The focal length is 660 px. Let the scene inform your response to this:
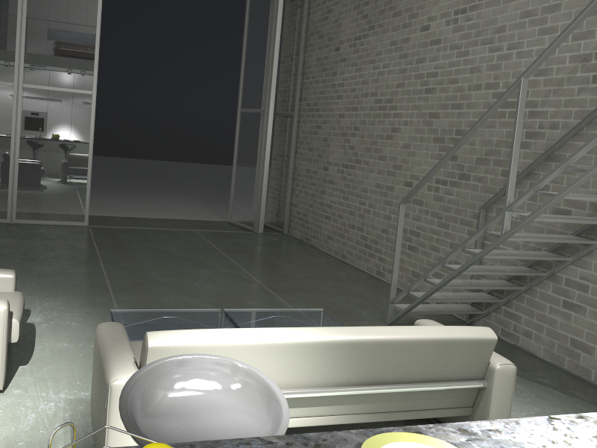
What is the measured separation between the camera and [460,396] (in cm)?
356

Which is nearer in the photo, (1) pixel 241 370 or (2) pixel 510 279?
(1) pixel 241 370

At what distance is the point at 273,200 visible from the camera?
11.5m

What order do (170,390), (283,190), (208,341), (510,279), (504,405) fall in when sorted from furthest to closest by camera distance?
(283,190)
(510,279)
(504,405)
(208,341)
(170,390)

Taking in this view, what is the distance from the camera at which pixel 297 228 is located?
1083 cm

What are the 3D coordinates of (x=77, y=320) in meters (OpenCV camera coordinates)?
(-1.77, 0.77, 5.31)

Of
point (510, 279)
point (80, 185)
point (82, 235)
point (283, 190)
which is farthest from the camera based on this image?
point (283, 190)

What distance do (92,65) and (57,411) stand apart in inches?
281

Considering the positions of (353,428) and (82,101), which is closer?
(353,428)

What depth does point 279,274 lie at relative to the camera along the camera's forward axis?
7.80 metres

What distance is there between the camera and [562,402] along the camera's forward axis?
4.53 meters

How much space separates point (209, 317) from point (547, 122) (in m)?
3.17

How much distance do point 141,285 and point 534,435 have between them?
18.2ft

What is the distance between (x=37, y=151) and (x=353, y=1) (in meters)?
5.05

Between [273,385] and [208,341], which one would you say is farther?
[208,341]

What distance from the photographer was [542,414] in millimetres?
4270

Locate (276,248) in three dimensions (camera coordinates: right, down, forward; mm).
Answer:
(-325, 356, 9605)

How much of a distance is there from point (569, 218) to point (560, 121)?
1193 mm

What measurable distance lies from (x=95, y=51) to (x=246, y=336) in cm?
785

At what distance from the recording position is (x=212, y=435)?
1.75 metres

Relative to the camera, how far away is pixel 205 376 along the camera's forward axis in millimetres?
1966

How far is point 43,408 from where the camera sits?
3662 millimetres

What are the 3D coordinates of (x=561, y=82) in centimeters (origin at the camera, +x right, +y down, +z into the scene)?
(213, -115, 534)
